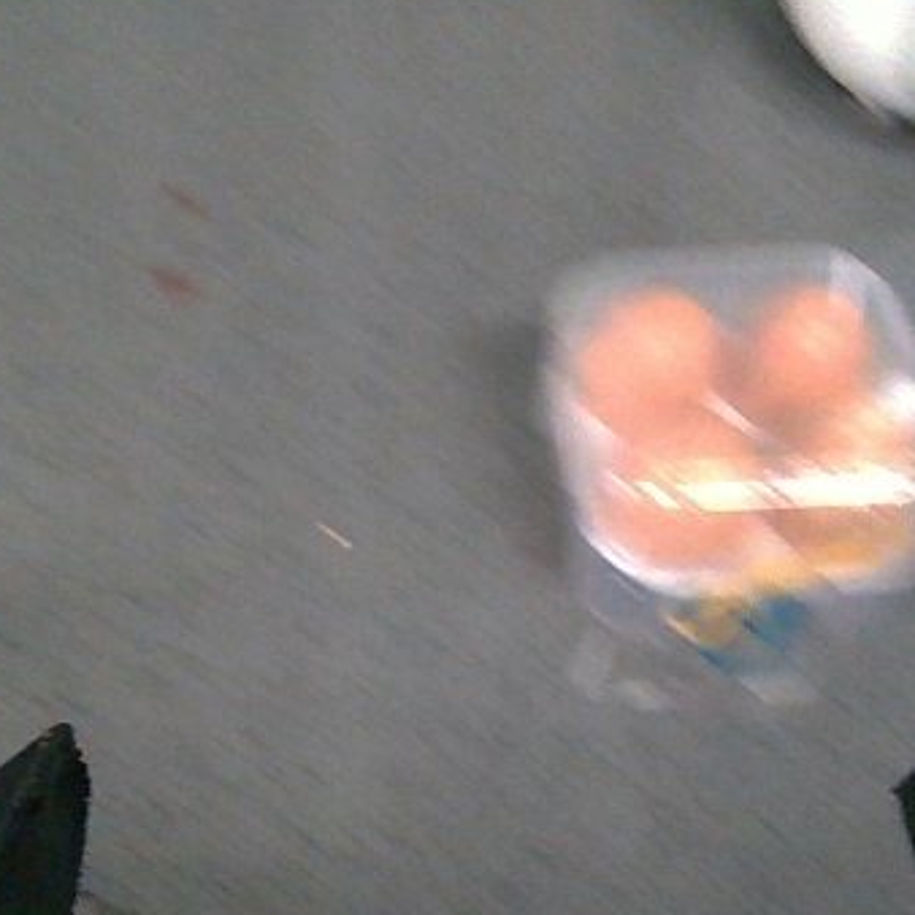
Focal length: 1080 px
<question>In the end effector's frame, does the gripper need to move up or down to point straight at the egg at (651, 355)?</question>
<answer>Down.</answer>
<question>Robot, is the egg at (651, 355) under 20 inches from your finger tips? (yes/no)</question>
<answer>Yes.</answer>
